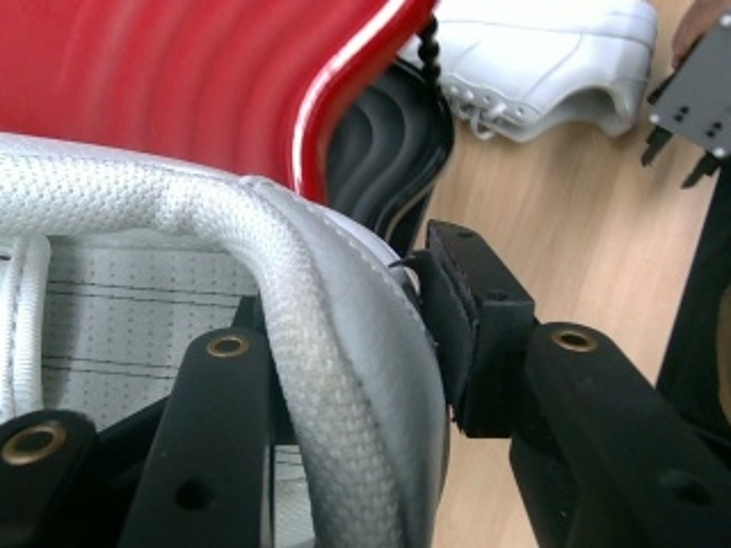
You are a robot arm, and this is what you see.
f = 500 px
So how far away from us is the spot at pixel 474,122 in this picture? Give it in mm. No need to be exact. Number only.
489
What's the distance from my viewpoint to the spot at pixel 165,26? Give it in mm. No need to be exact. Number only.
222
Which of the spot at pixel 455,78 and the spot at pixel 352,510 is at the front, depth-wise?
spot at pixel 352,510
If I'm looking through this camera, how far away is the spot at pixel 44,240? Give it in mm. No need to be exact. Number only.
111
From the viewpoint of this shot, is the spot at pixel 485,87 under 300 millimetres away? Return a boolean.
False
